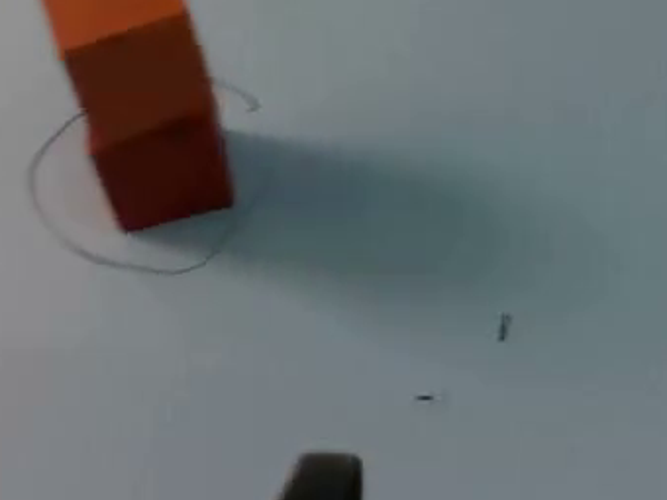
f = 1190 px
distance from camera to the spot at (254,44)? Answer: It's 583 mm away.
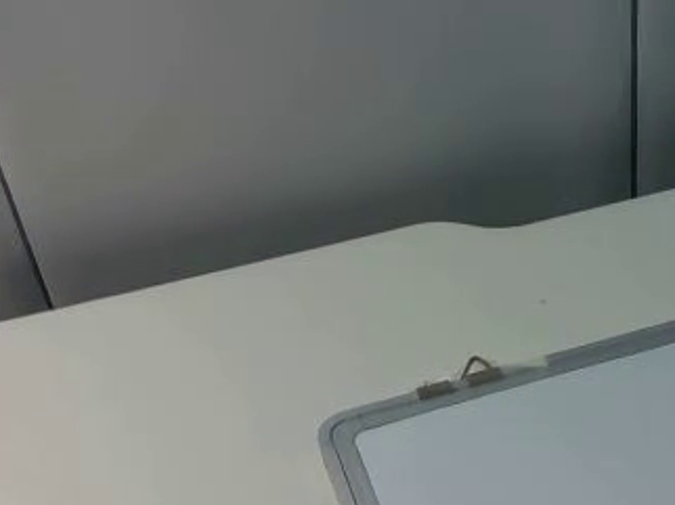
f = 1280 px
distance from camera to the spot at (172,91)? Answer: It's 797 mm away.
